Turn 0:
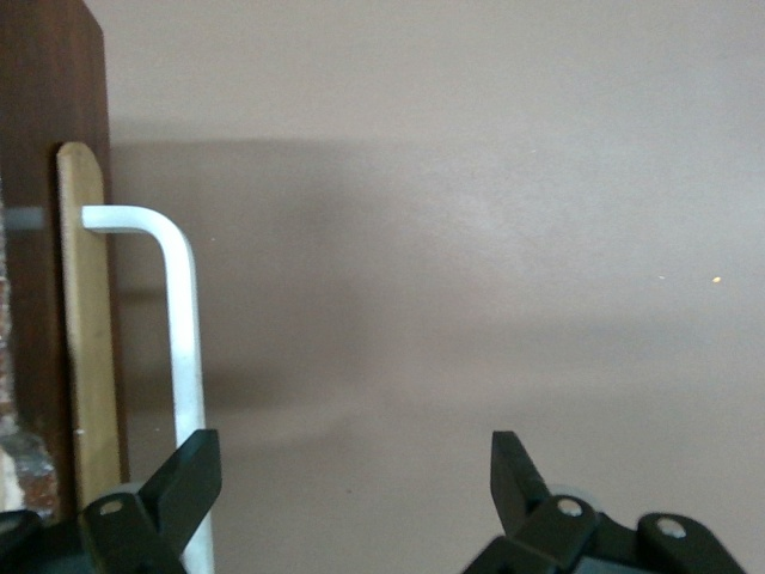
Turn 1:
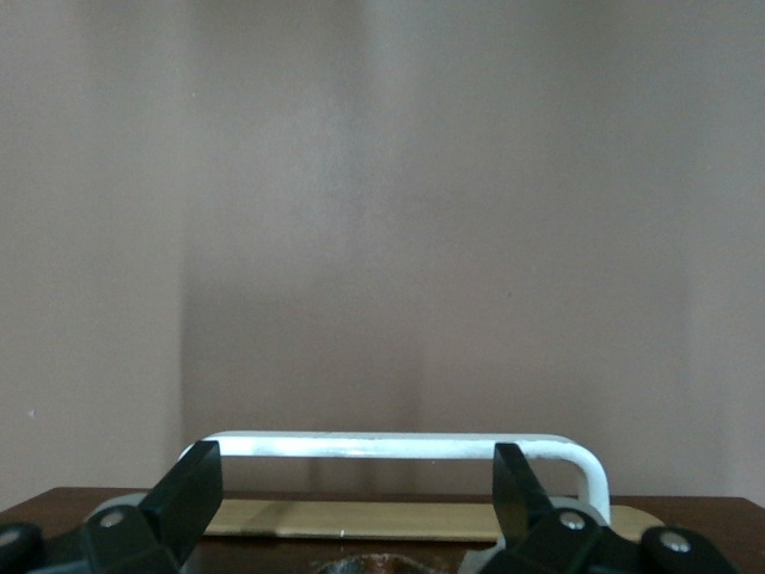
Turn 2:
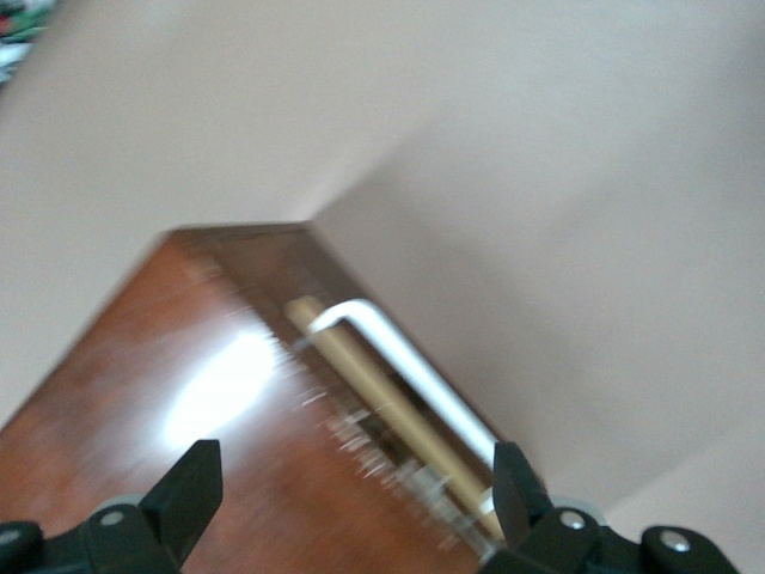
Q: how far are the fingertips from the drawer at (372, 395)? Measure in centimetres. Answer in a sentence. The gap is 12.7 cm.
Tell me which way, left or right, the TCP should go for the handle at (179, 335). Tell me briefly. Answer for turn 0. Left, I think.
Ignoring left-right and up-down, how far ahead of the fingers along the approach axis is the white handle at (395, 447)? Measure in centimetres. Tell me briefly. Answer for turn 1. Something like 0.8 cm.
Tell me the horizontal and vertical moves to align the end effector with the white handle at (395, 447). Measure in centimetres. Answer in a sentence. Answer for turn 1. The move is 1.4 cm right and 0.4 cm up.
